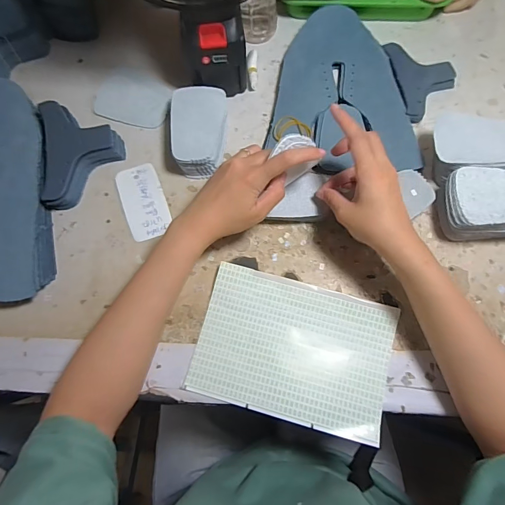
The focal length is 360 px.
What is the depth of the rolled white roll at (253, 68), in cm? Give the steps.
Opposite edges: (252, 49), (252, 91)
Physical span ≈ 5.8 cm
Apparent span = 91 - 49 = 42 px
Depth = focal length · physical span / apparent span = 360 · 5.8 / 42 = 49.7 cm
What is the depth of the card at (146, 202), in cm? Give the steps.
Opposite edges: (131, 168), (154, 238)
Physical span ≈ 9.4 cm
Apparent span = √((154 - 131)² + (238 - 168)²) = 74 px
Depth = focal length · physical span / apparent span = 360 · 9.4 / 74 = 45.7 cm
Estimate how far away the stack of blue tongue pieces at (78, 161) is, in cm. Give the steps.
Opposite edges: (53, 100), (53, 210)
Physical span ≈ 13.9 cm
Apparent span = 210 - 100 = 110 px
Depth = focal length · physical span / apparent span = 360 · 13.9 / 110 = 45.5 cm
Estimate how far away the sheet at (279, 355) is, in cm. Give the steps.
Opposite edges: (201, 327), (386, 378)
Physical span ≈ 20.7 cm
Apparent span = √((386 - 201)² + (378 - 327)²) = 192 px
Depth = focal length · physical span / apparent span = 360 · 20.7 / 192 = 38.8 cm
